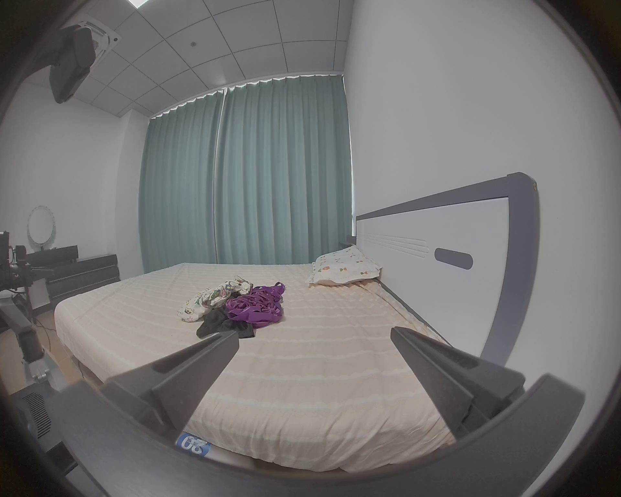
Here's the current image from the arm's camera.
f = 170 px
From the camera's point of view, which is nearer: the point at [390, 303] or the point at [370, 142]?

the point at [390, 303]

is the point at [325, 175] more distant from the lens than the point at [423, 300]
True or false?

true

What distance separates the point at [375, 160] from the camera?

40.0 inches

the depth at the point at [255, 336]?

20.1 inches

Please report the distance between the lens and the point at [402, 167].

26.2 inches

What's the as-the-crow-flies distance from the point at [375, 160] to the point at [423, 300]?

36.8 inches

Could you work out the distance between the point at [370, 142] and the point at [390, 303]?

43.8 inches

